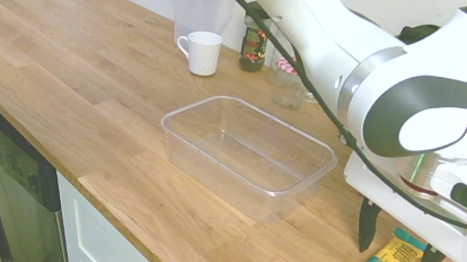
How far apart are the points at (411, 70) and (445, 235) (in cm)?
22.0
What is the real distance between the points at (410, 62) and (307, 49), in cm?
10.8
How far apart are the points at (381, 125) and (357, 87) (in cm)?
4.4
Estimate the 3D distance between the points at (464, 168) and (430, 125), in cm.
10.3
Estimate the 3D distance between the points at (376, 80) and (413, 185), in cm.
16.9
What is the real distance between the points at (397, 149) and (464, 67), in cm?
8.7
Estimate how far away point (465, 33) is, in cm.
37.6
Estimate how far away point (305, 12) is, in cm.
41.4
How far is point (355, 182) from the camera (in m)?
0.582
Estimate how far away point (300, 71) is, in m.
0.484
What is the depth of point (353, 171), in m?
0.579
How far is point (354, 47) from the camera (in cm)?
41.8
